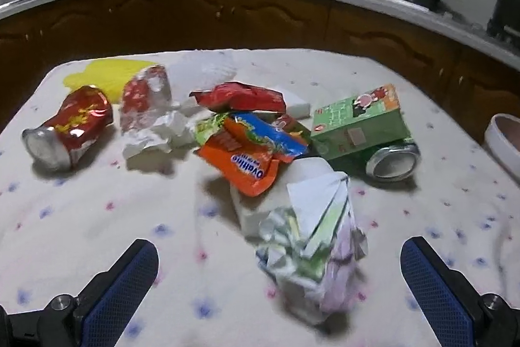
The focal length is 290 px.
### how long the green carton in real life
I'd guess 8.3 centimeters.

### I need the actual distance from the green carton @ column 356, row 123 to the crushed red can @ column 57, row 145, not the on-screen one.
Just about 26.6 centimeters.

